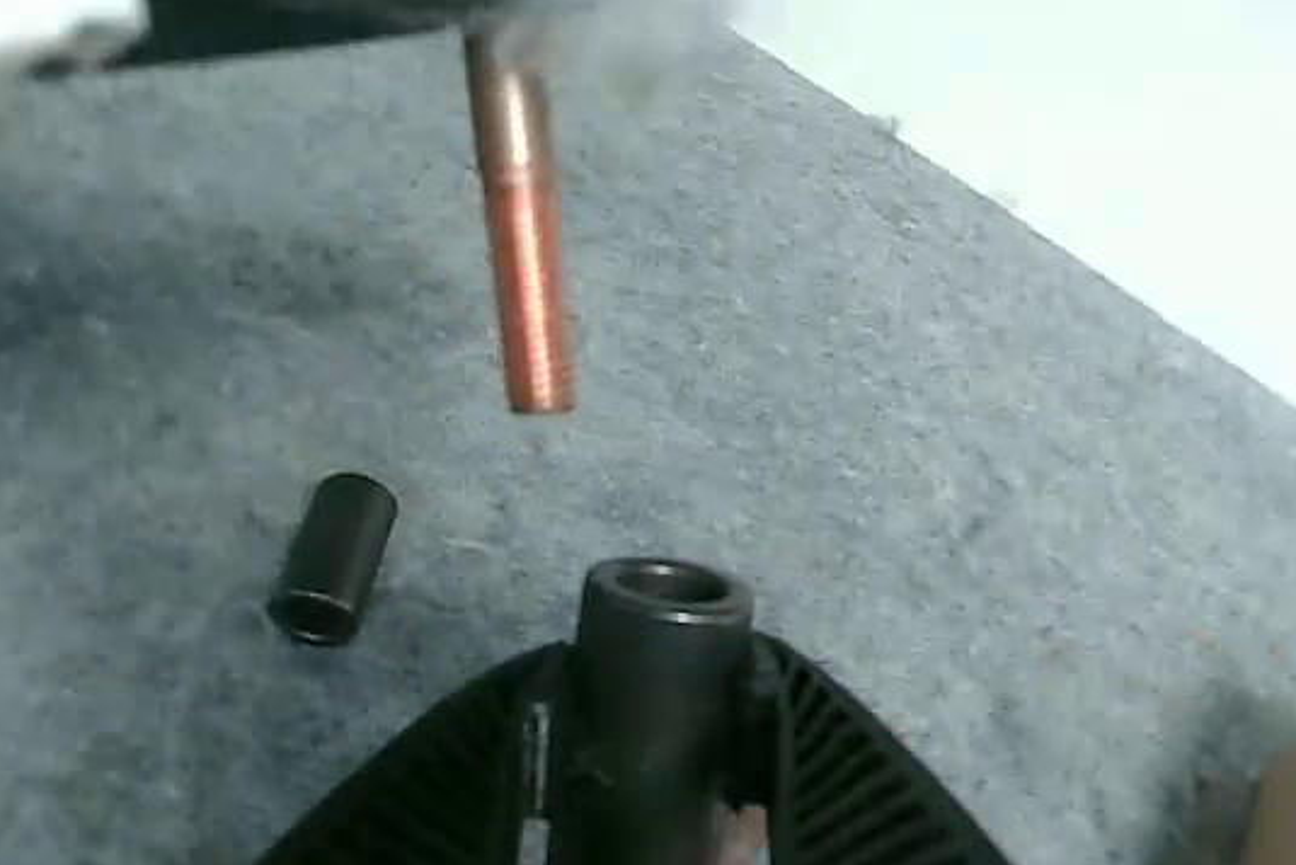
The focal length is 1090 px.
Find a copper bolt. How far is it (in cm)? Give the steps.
Location: (509, 98)
Endpoints: (504, 58), (543, 409)
Size in the image = sqrt((543 - 504)^2 + (409 - 58)^2) = 353 px
Actual size: about 3.8 cm
Distance from the camera = focal length * actual size / size in the image = 1090 * 3.8 / 353 = 11.7 cm
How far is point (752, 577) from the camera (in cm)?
26.5
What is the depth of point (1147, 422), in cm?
37.8
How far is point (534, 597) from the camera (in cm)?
23.9
